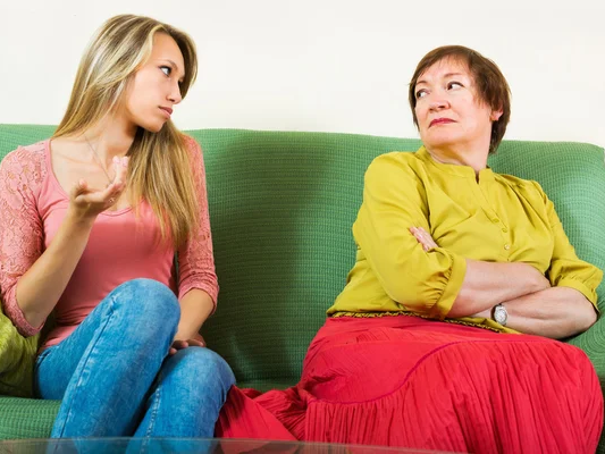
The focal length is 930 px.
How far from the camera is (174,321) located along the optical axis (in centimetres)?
156

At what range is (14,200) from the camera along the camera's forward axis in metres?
1.83

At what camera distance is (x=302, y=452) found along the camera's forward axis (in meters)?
1.10

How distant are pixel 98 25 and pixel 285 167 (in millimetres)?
700

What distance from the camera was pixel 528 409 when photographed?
4.91 feet

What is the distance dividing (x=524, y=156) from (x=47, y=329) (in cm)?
124

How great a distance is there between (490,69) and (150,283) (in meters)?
1.01

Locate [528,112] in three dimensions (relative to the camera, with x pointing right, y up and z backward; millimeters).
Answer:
(639, 323, -2635)

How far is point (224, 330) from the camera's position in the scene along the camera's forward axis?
220 centimetres

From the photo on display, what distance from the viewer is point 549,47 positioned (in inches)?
103

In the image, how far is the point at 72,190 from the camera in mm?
1627

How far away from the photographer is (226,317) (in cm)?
220

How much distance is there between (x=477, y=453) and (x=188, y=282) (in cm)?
75

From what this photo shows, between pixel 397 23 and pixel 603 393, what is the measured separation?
1299 millimetres

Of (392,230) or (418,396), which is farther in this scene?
(392,230)

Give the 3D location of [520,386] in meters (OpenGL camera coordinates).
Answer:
(0.36, -0.26, -1.52)

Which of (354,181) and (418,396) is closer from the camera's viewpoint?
(418,396)

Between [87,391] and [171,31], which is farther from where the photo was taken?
[171,31]

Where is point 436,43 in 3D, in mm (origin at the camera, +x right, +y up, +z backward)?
(375, 513, -2603)

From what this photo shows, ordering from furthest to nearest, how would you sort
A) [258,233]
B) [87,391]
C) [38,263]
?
[258,233] → [38,263] → [87,391]

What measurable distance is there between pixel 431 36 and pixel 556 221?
2.34ft

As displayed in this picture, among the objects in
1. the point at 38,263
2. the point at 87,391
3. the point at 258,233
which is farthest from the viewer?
the point at 258,233

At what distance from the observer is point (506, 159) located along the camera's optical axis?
7.78 ft
